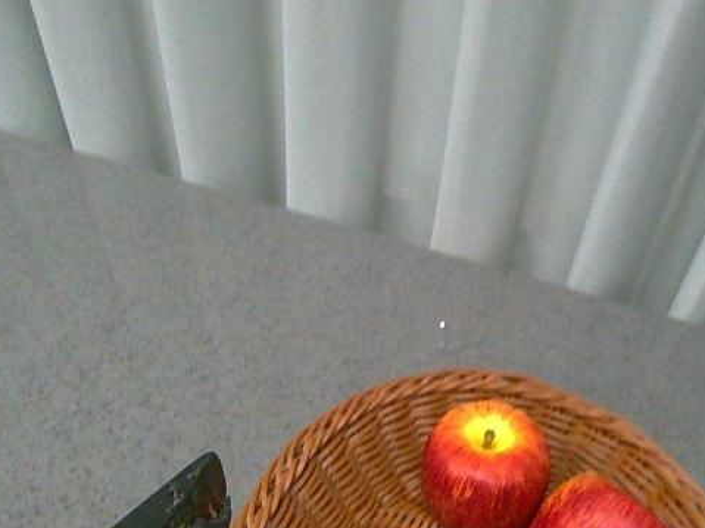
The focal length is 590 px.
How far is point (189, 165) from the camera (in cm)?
65.2
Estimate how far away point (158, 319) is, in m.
0.48
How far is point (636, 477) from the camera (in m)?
0.32
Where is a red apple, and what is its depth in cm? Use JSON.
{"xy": [486, 455], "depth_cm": 29.6}
